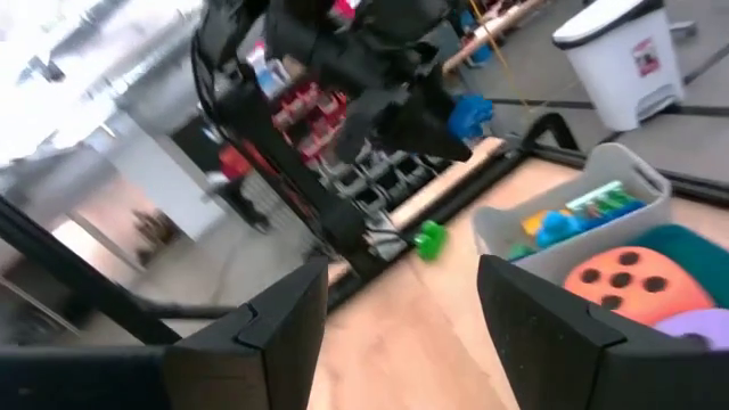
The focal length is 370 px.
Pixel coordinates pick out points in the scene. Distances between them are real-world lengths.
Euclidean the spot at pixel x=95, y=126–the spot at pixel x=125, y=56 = 0.88 meters.
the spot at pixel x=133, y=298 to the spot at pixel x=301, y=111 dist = 1.80 meters.
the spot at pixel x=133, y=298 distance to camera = 0.61 meters.
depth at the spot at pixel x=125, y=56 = 4.09 meters.
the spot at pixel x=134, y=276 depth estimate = 4.67 meters.
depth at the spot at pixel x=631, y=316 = 0.27 meters.
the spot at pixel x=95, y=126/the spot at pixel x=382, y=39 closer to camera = The spot at pixel x=382, y=39.
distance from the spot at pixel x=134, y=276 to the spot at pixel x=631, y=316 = 5.48 meters.
